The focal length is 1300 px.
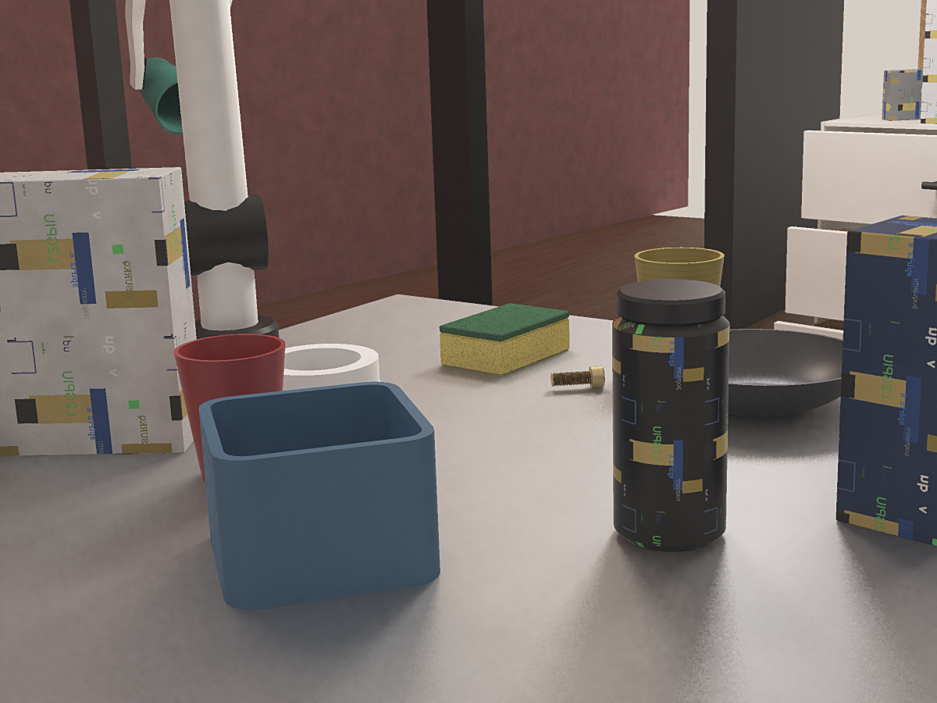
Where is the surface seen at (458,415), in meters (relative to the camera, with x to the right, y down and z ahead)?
(-0.008, 0.051, 1.030)

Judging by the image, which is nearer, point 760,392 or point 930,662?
point 930,662

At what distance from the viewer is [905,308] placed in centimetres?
73.6

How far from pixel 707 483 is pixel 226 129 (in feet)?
2.010

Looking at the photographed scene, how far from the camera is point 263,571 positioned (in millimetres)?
699

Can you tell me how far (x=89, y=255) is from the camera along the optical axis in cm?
92.8

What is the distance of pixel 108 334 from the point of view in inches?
37.11

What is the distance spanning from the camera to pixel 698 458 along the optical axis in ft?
2.429

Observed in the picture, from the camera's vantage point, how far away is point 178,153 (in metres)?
4.034

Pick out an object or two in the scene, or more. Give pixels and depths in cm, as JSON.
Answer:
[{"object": "sponge", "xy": [504, 338], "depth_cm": 113.2}, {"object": "bin", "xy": [319, 494], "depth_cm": 69.7}]

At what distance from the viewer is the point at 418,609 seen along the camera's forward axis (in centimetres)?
69.7

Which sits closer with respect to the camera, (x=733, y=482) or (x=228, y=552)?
(x=228, y=552)

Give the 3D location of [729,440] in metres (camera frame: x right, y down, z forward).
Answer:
(0.191, 0.065, 0.950)

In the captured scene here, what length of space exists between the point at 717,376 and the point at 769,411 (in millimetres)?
254

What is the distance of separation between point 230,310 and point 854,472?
615 millimetres

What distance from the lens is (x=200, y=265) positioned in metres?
1.169

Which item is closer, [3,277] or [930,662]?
[930,662]

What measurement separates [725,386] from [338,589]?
0.247 metres
